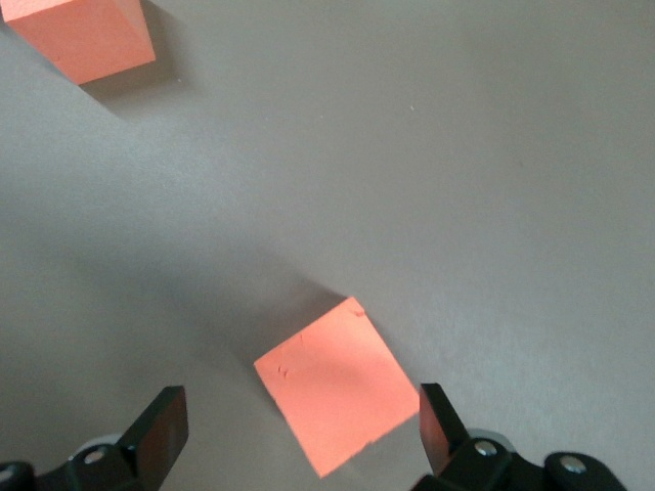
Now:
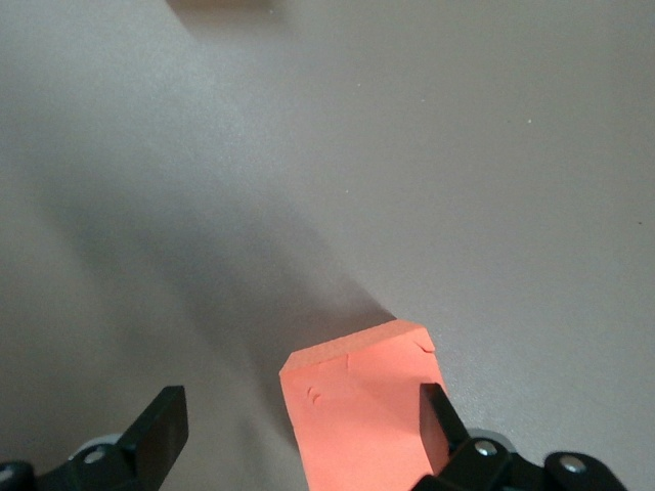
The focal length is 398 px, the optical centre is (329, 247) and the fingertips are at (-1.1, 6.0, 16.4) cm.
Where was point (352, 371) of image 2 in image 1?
[307, 346]
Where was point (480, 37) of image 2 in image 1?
[354, 51]
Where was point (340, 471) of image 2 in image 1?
[319, 422]
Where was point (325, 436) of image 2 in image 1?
[300, 399]
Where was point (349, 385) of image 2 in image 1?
[308, 356]
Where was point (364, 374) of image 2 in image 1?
[317, 345]
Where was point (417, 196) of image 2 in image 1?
[338, 195]
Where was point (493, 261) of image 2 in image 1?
[413, 228]
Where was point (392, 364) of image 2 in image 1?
[338, 332]
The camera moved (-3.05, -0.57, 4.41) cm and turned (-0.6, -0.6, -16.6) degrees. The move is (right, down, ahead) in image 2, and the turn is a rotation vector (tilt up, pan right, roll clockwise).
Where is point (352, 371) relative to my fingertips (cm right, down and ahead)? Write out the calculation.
Same point in image 1: (307, 346)
Lens distortion: small
With the camera's turn undone = (307, 346) rotated by (0.6, 0.6, 16.6) degrees = (284, 332)
Disparity in x = 284 - 352 = -68 px
Pixels from centre = 284 - 329 = -45 px
Depth = (focal length × move right - pixels from centre × move ahead) / disparity = (398 × (-3.05) - (-45) × 4.41) / (-68) = (-1213.9 - (-198.45)) / (-68) = -1015.45 / (-68) = 14.9 cm
Right of the camera = (x - centre x) × depth / focal length = (352 - 329) × 14.9 / 398 = 0.9 cm
Down from the camera = (y - centre y) × depth / focal length = (371 - 247) × 14.9 / 398 = 4.6 cm
Offset = (right, down, depth) - fingertips = (0.9, 4.6, 14.9) - (-1.1, 6.0, 16.4) = (2.0, -1.4, -1.5) cm
Would closing now pinch that exact spot? maybe
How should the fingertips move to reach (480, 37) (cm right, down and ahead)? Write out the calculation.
Same point in image 1: (354, 51)
Lens distortion: small
With the camera's turn undone = (354, 51) rotated by (0.6, 0.6, 16.6) degrees = (414, 62)
Disparity in x = 414 - 480 = -66 px
Pixels from centre = 414 - 329 = 85 px
Depth = (focal length × move right - pixels from centre × move ahead) / disparity = (398 × (-3.05) - 85 × 4.41) / (-66) = (-1213.9 - 374.85) / (-66) = -1588.75 / (-66) = 24.1 cm
Right of the camera ≈ 9.3 cm
Down from the camera ≈ -12.9 cm
Offset = (right, down, depth) - fingertips = (9.3, -12.9, 24.1) - (-1.1, 6.0, 16.4) = (10.4, -18.9, 7.7) cm
Would closing now pinch that exact spot? no
